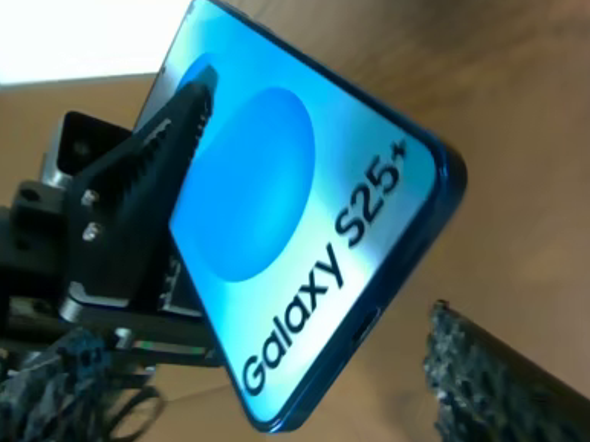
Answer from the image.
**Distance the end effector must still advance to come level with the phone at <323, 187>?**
roughly 1.2 in

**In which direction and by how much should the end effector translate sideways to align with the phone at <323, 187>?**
0.7 in to the right

